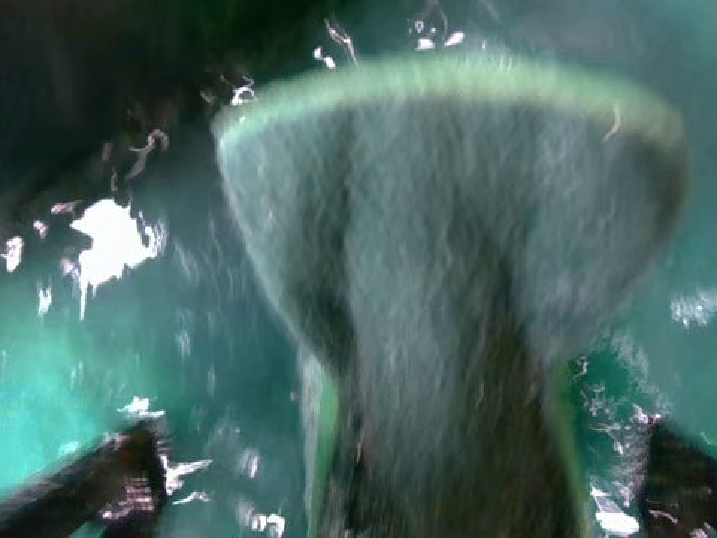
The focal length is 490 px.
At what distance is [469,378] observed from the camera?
7.4cm

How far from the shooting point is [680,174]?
7.4cm

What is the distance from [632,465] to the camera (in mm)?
86

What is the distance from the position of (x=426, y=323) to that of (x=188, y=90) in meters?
0.050

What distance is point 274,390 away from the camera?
93 mm

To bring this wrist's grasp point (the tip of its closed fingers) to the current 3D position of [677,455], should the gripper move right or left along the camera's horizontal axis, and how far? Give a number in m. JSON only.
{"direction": "right", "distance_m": 0.043}

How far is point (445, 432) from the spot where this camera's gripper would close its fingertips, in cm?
2.3

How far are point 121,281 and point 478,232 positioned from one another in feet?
0.205

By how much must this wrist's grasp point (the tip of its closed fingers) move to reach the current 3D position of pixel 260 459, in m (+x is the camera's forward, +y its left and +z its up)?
(0.004, 0.026, -0.004)

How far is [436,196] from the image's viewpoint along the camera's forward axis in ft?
0.233

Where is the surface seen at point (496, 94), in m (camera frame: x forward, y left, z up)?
(0.067, -0.020, 0.025)

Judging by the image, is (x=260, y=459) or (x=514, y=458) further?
(x=260, y=459)

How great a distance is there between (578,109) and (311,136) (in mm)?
39

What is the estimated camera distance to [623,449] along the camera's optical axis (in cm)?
9.0

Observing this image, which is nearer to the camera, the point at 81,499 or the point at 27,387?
the point at 81,499

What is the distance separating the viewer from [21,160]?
0.077 m

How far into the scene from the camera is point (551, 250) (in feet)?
0.237

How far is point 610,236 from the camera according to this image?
0.238 feet

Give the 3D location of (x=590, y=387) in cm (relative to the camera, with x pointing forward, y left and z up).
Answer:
(8.8, -4.4, -2.2)

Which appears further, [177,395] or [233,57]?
[177,395]

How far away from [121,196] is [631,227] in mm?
83

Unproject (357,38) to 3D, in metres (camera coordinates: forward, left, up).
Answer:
(0.073, 0.000, 0.035)

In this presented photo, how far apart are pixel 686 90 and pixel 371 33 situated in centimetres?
5.0

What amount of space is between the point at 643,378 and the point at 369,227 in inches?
2.35
